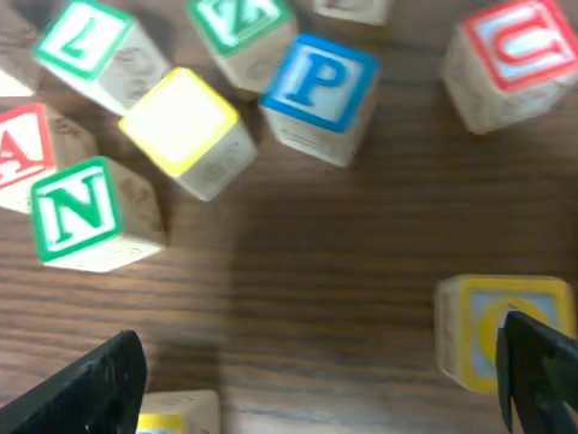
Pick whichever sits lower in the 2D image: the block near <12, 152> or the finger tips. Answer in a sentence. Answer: In the 2D image, the finger tips appear lower than the block near <12, 152>.
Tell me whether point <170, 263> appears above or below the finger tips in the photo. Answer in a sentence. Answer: Point <170, 263> appears above the finger tips in the photo.
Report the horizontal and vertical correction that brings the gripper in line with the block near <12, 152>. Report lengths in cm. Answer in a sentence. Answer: The move is 10.5 centimeters to the left and 3.5 centimeters up.
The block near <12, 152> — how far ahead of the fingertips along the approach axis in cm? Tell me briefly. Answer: Looks like 5.9 centimeters.
